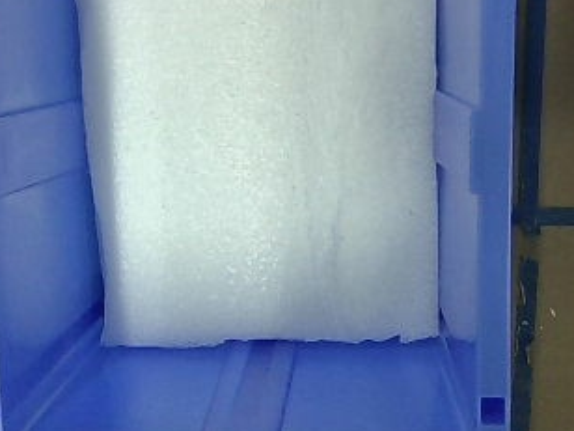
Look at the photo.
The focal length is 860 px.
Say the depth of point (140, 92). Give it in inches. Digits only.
16.2
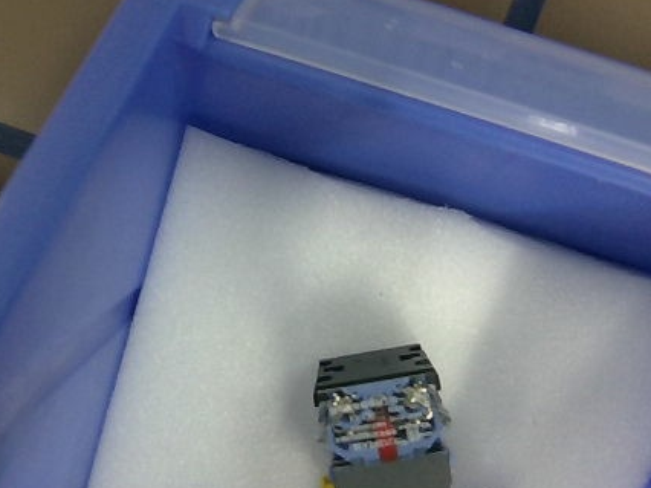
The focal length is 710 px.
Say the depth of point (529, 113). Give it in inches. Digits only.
7.0
